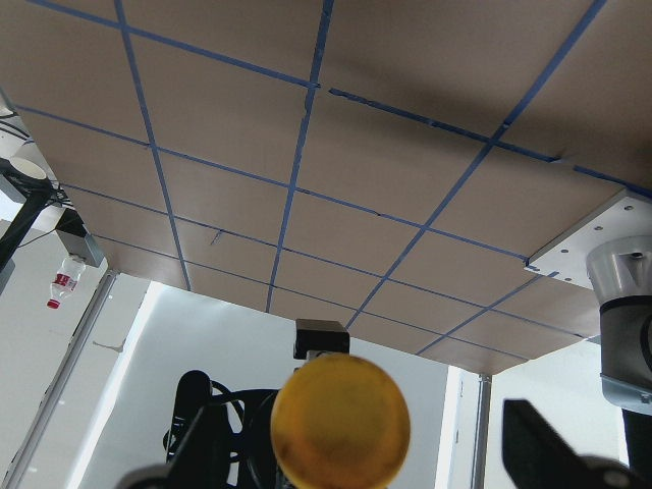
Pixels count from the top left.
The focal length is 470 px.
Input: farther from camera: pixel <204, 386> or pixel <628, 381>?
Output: Pixel <628, 381> is more distant.
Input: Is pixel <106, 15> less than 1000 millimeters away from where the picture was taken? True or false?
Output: true
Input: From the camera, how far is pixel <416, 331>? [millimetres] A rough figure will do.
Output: Around 1298 millimeters.
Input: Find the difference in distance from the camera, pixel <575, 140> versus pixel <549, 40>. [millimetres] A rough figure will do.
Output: Pixel <575, 140> is 105 millimeters farther back.
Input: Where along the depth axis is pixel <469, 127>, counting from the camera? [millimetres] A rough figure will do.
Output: It's 595 millimeters away.
